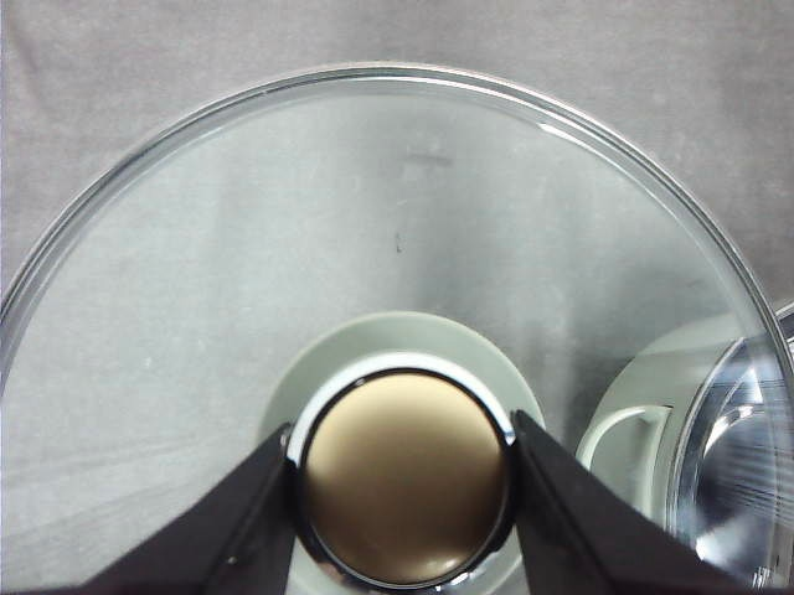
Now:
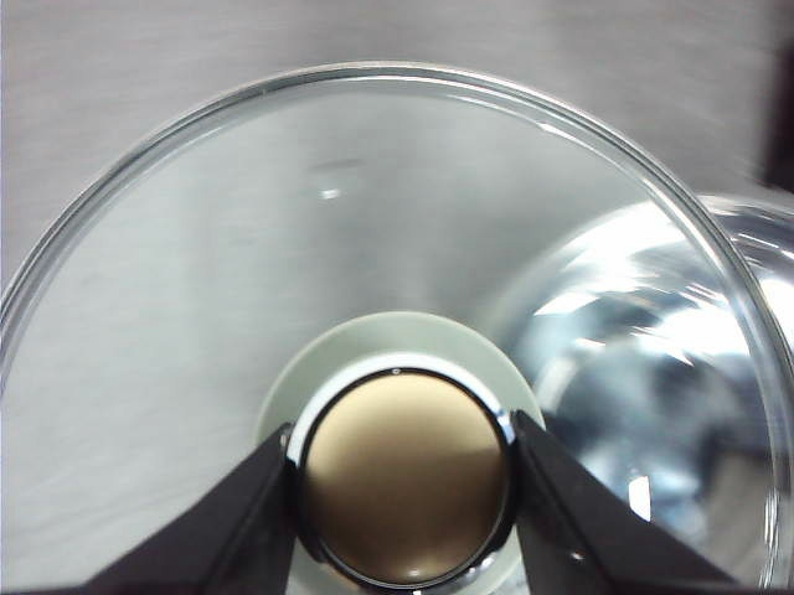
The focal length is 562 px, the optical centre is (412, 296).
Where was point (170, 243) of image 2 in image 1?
[332, 241]
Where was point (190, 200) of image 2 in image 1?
[356, 203]
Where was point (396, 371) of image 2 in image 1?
moved
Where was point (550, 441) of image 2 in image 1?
on the gripper
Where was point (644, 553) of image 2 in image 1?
on the gripper
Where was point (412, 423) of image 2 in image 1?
moved
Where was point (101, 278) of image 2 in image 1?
[264, 263]
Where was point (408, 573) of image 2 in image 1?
moved
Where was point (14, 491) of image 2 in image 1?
[154, 451]
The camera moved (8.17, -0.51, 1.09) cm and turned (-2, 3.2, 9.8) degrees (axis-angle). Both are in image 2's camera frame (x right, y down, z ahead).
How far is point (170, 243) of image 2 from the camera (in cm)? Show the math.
Same point in image 1: (332, 241)
Lens distortion: small
Corrected for the turn = (332, 241) rotated by (2, -3.2, -9.8) degrees = (289, 238)
Parallax in x = 289 - 170 = 119 px
Pixels from centre = 289 - 412 = -123 px
Depth = (focal length * move right - pixels from centre * move ahead) / parallax = (562 * 8.17 - (-123) * 1.09) / 119 = (4591.54 - (-134.07)) / 119 = 4725.61 / 119 = 39.7 cm
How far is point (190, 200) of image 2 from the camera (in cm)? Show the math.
Same point in image 1: (356, 203)
Lens distortion: small
Corrected for the turn = (356, 203) rotated by (2, -3.2, -9.8) degrees = (307, 196)
Parallax in x = 307 - 190 = 117 px
Pixels from centre = 307 - 412 = -105 px
Depth = (focal length * move right - pixels from centre * move ahead) / parallax = (562 * 8.17 - (-105) * 1.09) / 117 = (4591.54 - (-114.45)) / 117 = 4705.99 / 117 = 40.2 cm
